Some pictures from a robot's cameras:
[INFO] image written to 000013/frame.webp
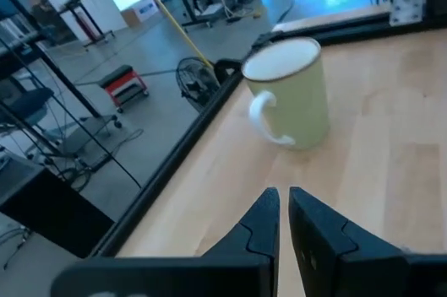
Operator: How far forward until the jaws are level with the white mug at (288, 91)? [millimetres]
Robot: 207mm.
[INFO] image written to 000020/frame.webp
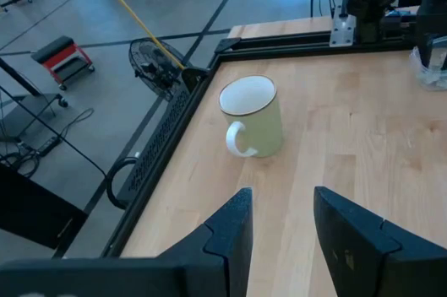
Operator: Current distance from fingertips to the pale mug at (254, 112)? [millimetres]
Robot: 297mm.
